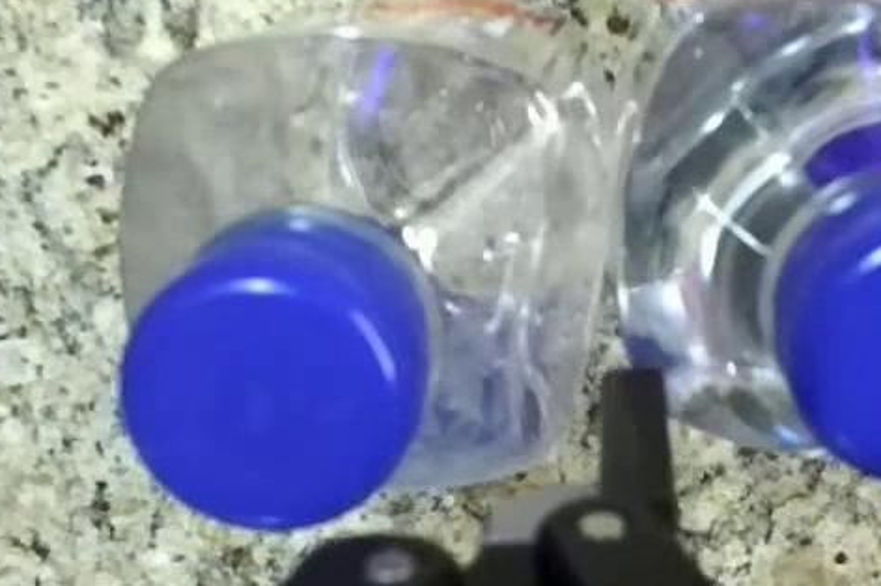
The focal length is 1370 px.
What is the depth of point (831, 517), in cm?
33.9
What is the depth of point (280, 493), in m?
0.135
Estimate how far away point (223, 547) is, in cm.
33.8
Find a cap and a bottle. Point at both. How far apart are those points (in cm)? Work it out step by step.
Cap: at (271, 370), depth: about 13.1 cm
Bottle: at (861, 146), depth: about 15.7 cm
Gap in the image plane: about 6.5 cm
Depth gap = 15.7 - 13.1 = 2.6 cm
Straight-line distance = sqrt(gap in the image plane^2 + depth gap^2) = sqrt(6.5^2 + 2.6^2) = 7.0 cm
